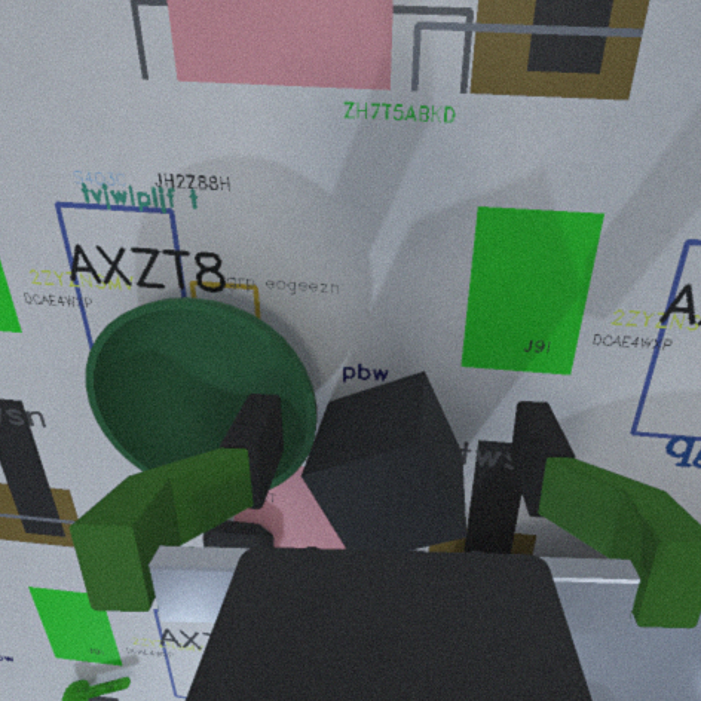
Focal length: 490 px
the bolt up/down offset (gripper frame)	Down: 211 millimeters
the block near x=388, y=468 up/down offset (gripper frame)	Down: 6 millimeters
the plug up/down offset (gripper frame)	Down: 77 millimeters
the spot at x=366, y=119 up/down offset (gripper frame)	Up: 97 millimeters
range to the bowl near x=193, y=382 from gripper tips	86 millimeters
